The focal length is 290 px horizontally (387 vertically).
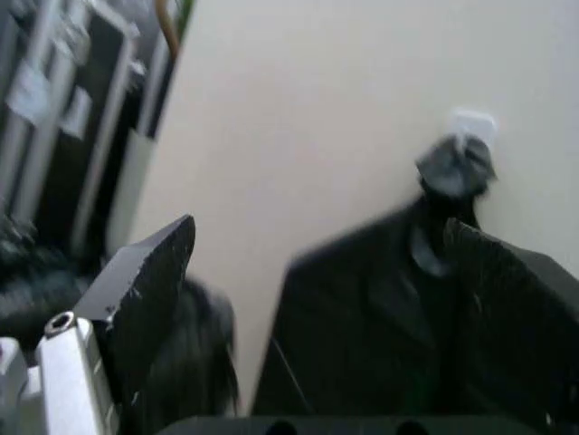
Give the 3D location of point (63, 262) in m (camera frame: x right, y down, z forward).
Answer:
(-0.721, 0.102, 0.945)

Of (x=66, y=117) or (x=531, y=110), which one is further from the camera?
(x=66, y=117)

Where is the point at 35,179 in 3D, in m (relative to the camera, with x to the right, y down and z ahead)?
(-0.752, -0.091, 0.874)

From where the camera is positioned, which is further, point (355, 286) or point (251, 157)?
point (251, 157)

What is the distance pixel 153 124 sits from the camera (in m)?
1.234

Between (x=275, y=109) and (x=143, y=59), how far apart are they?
0.983 meters

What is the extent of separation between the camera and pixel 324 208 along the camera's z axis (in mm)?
421

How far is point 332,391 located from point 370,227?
0.487 ft

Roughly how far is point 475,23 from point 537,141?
0.130 metres

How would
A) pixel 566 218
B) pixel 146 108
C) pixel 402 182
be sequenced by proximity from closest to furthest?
pixel 566 218
pixel 402 182
pixel 146 108

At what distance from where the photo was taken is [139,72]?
120.2 centimetres

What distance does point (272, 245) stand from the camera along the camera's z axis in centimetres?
45.9

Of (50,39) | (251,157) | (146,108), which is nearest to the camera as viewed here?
(251,157)

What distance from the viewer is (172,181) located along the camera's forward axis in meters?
0.618

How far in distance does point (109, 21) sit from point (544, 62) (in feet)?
3.401

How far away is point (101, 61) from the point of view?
88.9 cm

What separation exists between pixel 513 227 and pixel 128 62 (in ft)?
3.448

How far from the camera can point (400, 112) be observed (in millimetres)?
382

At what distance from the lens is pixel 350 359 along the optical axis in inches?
13.02

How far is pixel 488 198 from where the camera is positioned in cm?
31.8

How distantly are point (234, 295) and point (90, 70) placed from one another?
771 mm

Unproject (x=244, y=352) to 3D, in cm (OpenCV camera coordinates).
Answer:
(-6.4, 15.5, 45.8)

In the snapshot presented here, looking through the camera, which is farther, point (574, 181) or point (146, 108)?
point (146, 108)
